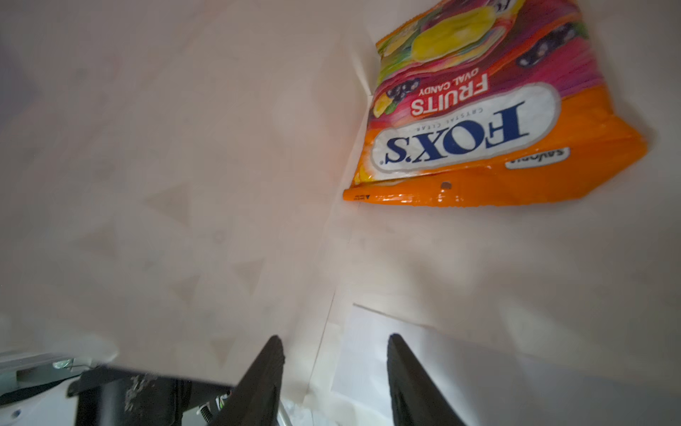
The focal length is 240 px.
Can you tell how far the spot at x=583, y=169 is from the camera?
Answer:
10.4 centimeters
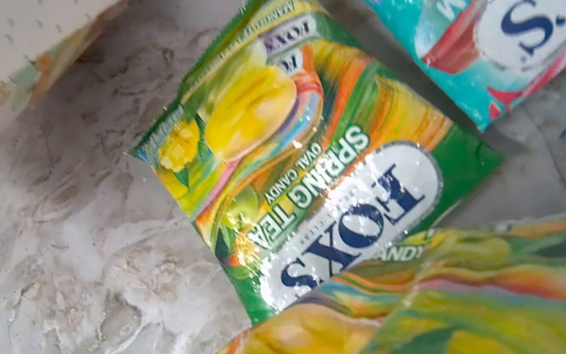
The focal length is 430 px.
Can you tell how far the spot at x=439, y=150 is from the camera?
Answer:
19.0 centimeters
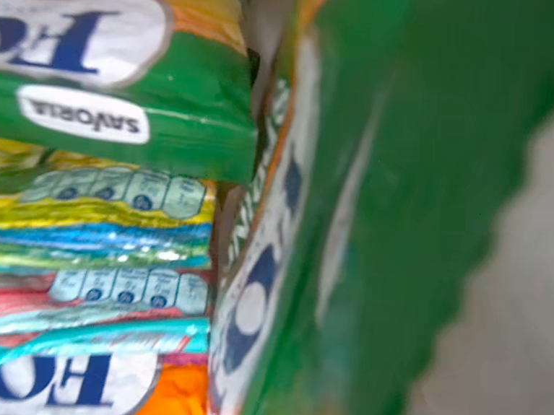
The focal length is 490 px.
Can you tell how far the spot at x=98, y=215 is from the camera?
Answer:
10.5 centimeters
